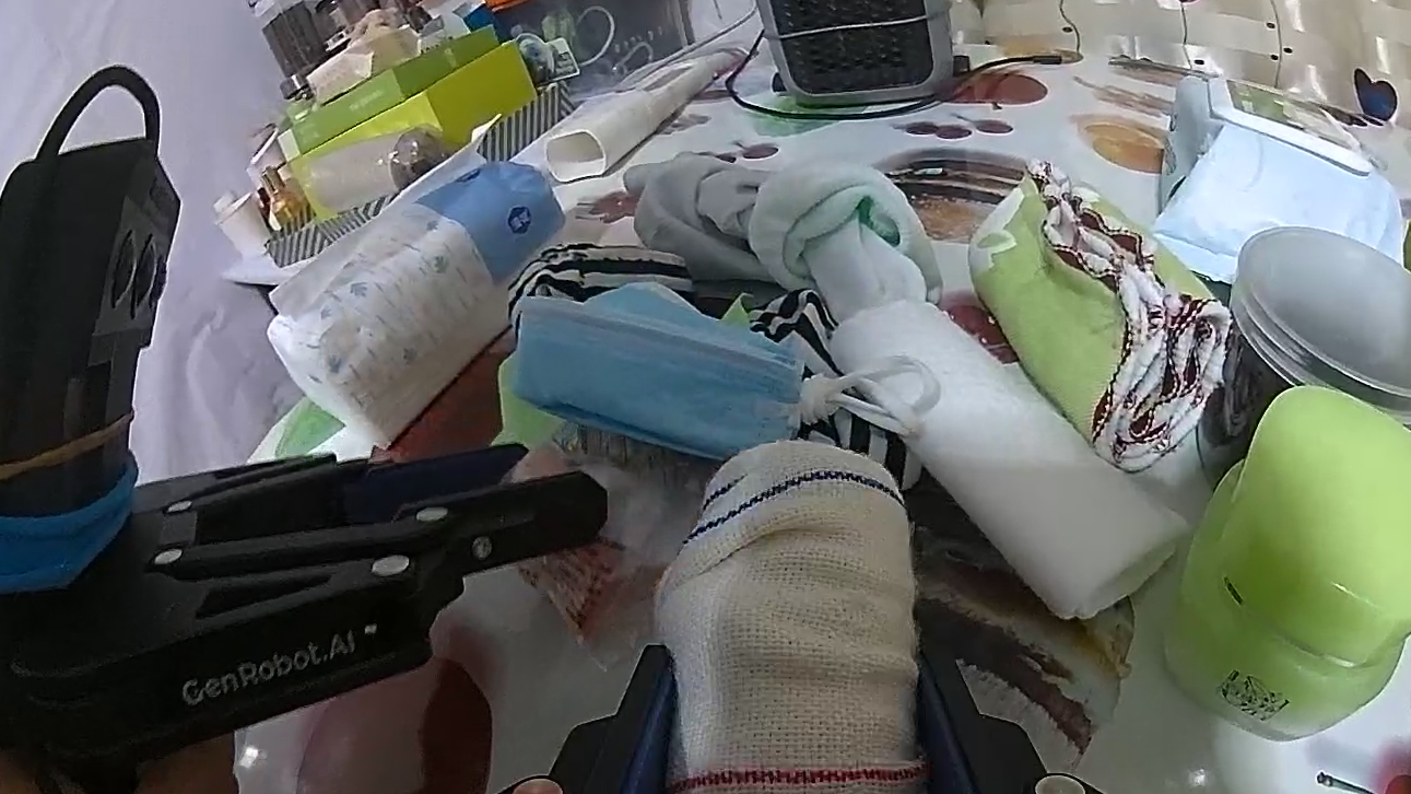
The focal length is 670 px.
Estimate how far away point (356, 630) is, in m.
0.092
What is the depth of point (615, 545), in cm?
17.3
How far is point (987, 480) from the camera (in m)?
0.152
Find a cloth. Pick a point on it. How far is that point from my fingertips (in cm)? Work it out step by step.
Where the fingertips would meet: at (794, 681), depth ≈ 12.9 cm
Cloth: at (784, 609), depth ≈ 10.4 cm
Ahead = object depth - fingertip depth = 10.4 - 12.9 = -2.5 cm
Right of the fingertips ≈ -0.2 cm
Down from the fingertips ≈ -1.9 cm
Total distance = √(ahead² + right² + down²) = √((-2.5)² + (-0.2)² + (-1.9)²) = 3.1 cm
